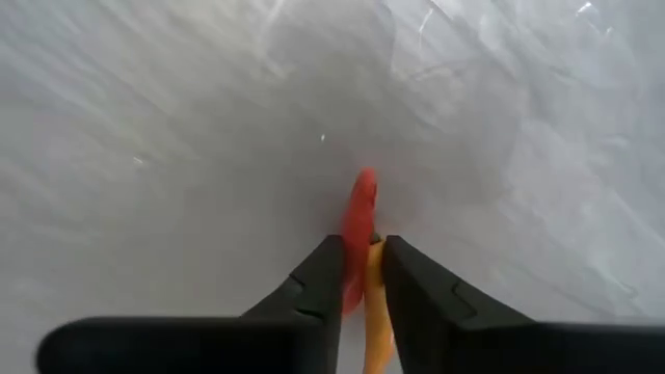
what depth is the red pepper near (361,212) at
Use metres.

From where the picture was taken, the red pepper near (361,212) is about 0.105 m away.

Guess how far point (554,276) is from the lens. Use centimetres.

From where the picture was taken, point (554,276) is about 12.4 cm away.

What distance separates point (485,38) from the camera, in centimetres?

Looking through the camera, point (485,38) is about 9.3 cm away.

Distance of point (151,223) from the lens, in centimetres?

In this image, the depth of point (151,223) is roughly 11.5 cm.

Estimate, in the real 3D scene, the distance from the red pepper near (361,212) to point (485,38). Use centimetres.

Straight-line distance, the red pepper near (361,212) to point (485,38): 6.0 cm.

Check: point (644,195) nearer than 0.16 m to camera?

yes

